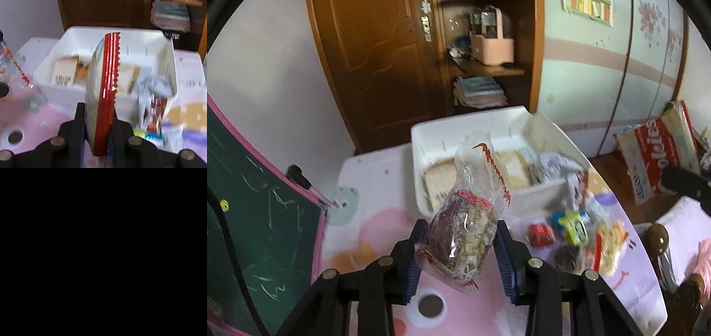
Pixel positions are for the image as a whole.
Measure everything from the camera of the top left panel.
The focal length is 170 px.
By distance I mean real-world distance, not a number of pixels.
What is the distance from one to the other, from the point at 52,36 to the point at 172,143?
1.572 m

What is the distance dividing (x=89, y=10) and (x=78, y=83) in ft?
4.398

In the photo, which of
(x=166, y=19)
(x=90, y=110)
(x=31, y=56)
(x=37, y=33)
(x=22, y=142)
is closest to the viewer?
(x=90, y=110)

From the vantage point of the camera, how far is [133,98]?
12.38 inches

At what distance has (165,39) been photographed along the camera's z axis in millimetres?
464

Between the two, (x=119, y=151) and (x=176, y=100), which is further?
(x=176, y=100)

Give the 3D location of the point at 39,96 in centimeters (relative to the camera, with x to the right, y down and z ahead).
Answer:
(-17.1, 3.6, 44.5)

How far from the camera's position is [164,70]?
0.462 m

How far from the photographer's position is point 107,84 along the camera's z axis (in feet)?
0.310

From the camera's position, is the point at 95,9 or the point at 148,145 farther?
the point at 95,9

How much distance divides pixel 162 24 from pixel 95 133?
1.133 meters

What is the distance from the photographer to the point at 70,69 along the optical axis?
429 millimetres

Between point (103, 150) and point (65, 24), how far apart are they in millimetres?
1837

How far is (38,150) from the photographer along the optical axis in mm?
75

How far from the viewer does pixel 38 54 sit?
58.3 cm

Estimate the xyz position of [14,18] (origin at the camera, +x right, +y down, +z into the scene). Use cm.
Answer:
(-65.0, -46.5, 107.4)

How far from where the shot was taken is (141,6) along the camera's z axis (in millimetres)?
1397
